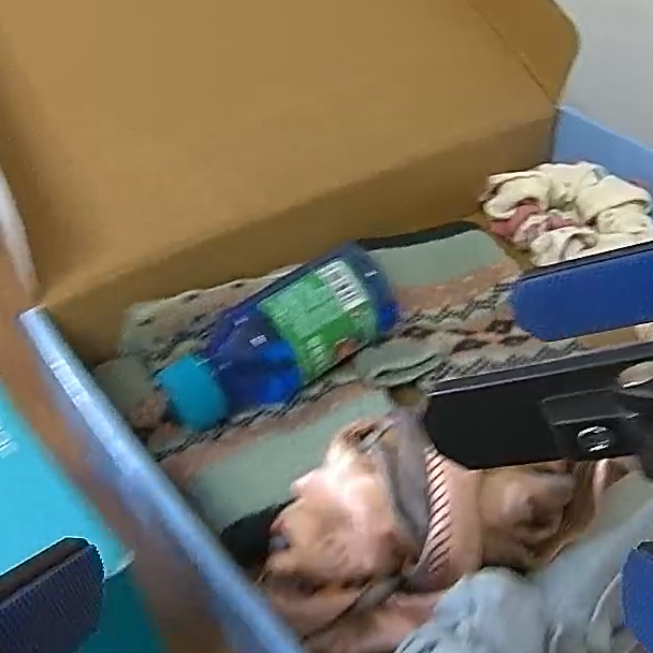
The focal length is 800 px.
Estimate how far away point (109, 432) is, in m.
0.261
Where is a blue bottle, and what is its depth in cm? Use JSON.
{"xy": [312, 317], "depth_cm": 31.9}
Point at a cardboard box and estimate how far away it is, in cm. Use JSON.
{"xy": [222, 41], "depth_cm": 39.7}
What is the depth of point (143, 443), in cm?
31.6
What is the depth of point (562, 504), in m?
0.261
